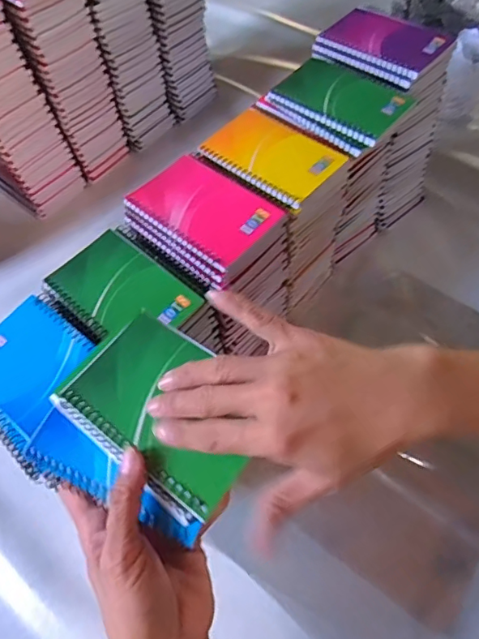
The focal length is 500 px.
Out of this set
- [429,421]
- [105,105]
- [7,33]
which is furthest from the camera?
[105,105]

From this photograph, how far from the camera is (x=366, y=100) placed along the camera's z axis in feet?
1.62

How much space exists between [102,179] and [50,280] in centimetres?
37.1

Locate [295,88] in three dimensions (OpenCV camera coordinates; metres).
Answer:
(0.060, -0.248, 0.520)

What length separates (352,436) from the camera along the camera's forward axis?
0.27m

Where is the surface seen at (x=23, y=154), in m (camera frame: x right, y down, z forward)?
(-0.292, -0.223, 0.659)

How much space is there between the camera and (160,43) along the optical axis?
2.325ft

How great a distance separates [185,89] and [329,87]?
1.185 ft

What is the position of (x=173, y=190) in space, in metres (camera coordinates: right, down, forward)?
(-0.063, -0.124, 0.472)

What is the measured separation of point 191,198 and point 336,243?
213 mm

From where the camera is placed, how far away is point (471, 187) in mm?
710

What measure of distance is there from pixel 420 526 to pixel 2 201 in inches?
27.55

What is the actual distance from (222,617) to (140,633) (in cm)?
24.8

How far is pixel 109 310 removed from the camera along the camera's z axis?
0.43 metres

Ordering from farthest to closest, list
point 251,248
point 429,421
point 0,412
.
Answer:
point 251,248 → point 0,412 → point 429,421

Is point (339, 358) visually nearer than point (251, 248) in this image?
Yes

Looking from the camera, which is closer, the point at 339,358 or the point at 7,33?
the point at 339,358

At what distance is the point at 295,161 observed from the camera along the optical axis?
47.1cm

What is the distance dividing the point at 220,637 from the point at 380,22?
25.64 inches

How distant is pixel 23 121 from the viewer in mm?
634

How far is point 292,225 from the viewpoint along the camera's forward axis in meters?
0.47

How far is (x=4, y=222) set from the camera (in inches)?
28.85
